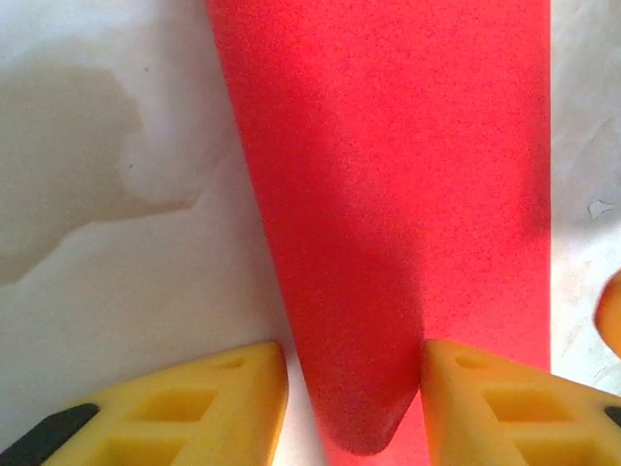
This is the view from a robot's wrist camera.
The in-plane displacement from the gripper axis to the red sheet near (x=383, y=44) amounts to 0.3 in right and 2.4 in up.
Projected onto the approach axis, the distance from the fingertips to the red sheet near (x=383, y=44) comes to 0.9 in.
